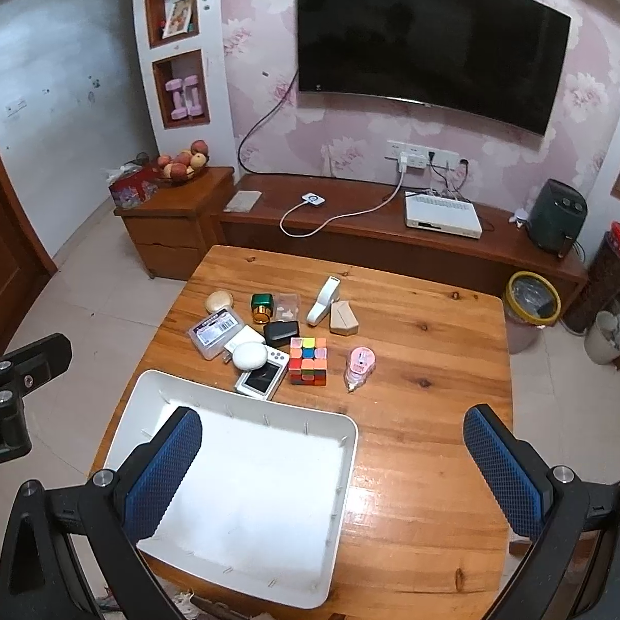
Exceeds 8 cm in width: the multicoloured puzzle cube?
Nope
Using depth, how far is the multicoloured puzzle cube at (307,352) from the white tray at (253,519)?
24.8 cm
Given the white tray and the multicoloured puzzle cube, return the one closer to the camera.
The white tray
